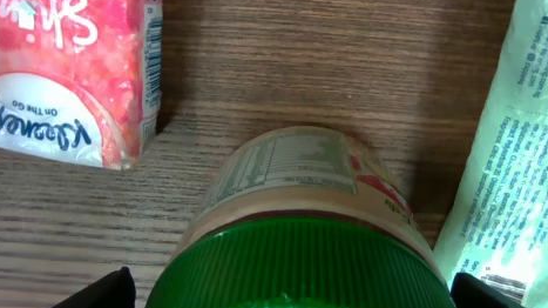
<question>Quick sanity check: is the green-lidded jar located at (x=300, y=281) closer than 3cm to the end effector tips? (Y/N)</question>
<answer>N.</answer>
